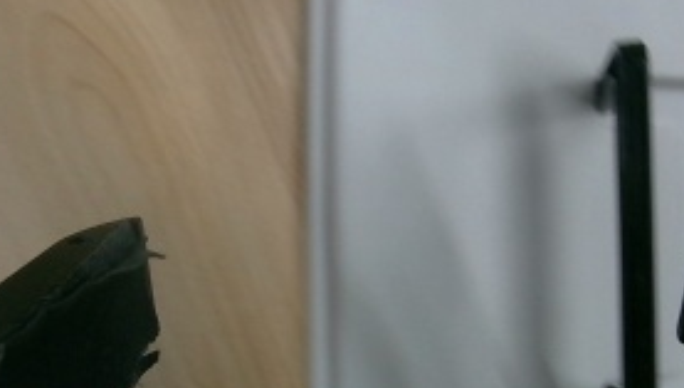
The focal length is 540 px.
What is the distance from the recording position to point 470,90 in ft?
0.51

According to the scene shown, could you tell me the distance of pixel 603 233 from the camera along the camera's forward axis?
0.17m

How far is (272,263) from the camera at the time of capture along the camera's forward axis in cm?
17.1

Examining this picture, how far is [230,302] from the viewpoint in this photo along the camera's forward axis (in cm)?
16.8

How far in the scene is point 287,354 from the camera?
0.17 m

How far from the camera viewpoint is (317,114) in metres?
0.17

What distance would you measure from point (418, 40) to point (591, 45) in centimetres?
5.6

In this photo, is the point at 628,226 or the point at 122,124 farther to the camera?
the point at 122,124

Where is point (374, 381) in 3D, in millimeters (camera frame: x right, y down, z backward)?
(10, 59, -167)

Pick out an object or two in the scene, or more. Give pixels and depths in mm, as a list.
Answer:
- black handle (630, 255): 121 mm
- lid (443, 156): 155 mm

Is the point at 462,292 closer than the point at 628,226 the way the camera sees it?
No

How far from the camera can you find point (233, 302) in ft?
0.55

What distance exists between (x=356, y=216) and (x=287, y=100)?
0.157 ft

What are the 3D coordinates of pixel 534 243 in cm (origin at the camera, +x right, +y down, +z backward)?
(6.0, 1.5, -16.5)

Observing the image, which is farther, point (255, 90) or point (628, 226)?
point (255, 90)

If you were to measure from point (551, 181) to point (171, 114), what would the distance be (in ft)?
0.39

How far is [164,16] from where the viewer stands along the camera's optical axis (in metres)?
0.17

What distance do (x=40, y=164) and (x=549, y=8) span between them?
0.519 ft
